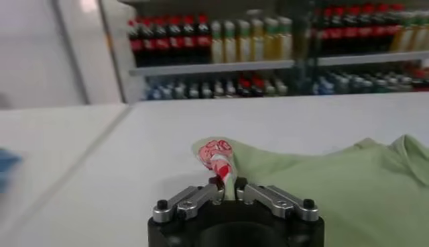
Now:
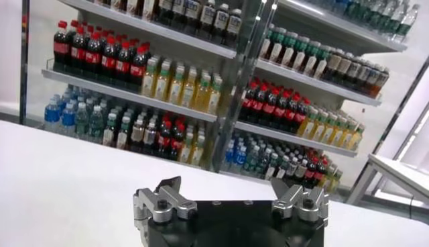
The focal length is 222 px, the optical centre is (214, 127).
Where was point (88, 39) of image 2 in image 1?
[155, 28]
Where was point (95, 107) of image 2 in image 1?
[176, 90]
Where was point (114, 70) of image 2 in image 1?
[185, 47]
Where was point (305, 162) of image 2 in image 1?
[407, 79]
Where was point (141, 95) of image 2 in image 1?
[214, 64]
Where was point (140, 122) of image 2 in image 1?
[219, 90]
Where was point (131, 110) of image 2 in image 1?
[206, 83]
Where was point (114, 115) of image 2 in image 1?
[195, 91]
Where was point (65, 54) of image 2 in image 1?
[141, 49]
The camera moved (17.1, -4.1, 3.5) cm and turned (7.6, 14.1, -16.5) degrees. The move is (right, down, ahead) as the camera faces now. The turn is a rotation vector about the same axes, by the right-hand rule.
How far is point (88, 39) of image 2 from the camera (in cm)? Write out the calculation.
Same point in image 1: (155, 28)
Lens distortion: small
Without the rotation = (155, 28) rotated by (-7.6, -14.1, 16.5) degrees = (126, 34)
Shift in x = 126 − 88 = 38 px
Pixels from centre = 126 − 214 = -88 px
Depth = (focal length × move right − pixels from centre × move ahead) ÷ shift = (222 × 17.1 − (-88) × 3.5) ÷ 38 = (3796.2 − (-308)) ÷ 38 = 4104.2 ÷ 38 = 108.0 cm
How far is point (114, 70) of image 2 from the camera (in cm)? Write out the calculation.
Same point in image 1: (185, 47)
Lens distortion: small
Without the rotation = (185, 47) rotated by (-7.6, -14.1, 16.5) degrees = (150, 63)
Shift in x = 150 − 114 = 36 px
Pixels from centre = 150 − 214 = -64 px
Depth = (focal length × move right − pixels from centre × move ahead) ÷ shift = (222 × 17.1 − (-64) × 3.5) ÷ 36 = (3796.2 − (-224)) ÷ 36 = 4020.2 ÷ 36 = 111.7 cm
